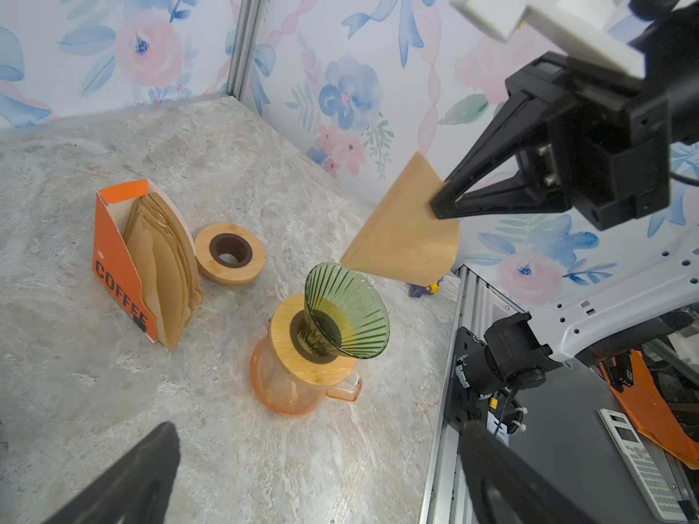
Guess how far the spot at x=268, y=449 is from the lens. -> 31.4 cm
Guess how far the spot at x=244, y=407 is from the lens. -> 32.6 cm
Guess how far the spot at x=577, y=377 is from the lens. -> 71.6 cm
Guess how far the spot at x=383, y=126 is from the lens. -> 68.8 cm
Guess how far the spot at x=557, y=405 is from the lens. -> 61.5 cm
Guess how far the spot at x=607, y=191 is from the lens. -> 16.7 cm
